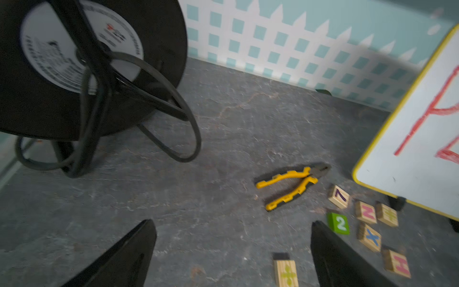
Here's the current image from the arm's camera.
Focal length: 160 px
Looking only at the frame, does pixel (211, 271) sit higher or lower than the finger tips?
lower

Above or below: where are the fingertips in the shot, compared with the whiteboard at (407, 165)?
below

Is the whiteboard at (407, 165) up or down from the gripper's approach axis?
down

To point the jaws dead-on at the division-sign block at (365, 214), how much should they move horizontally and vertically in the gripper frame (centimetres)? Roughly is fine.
right 26 and down 17

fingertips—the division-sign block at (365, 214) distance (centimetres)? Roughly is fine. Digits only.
34

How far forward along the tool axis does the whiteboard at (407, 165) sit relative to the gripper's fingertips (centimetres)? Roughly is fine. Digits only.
19

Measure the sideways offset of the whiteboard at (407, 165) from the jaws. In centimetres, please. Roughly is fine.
right 33

